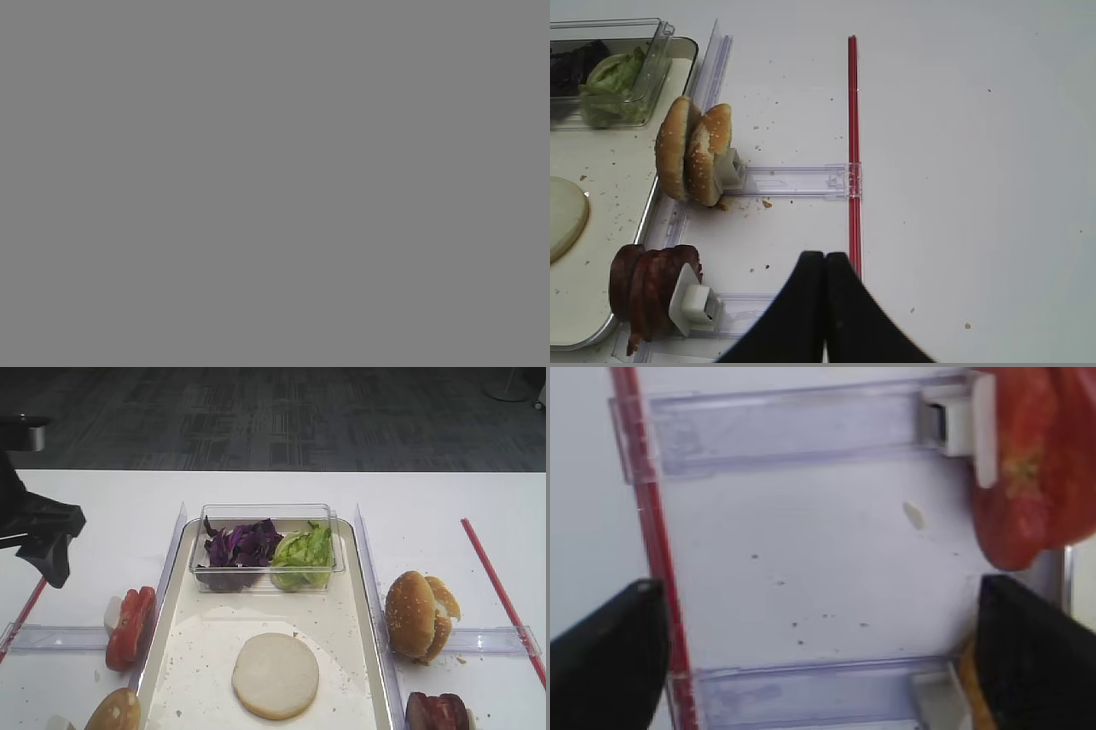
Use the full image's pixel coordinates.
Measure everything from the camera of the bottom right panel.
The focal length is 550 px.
is the tomato slices located at (1043, 449) more right than the gripper fingers
Yes

Measured only along the gripper's pointing direction, how far away from the fingertips is the tomato slices located at (1043, 449)? [cm] Tell me briefly.
8.2cm more.

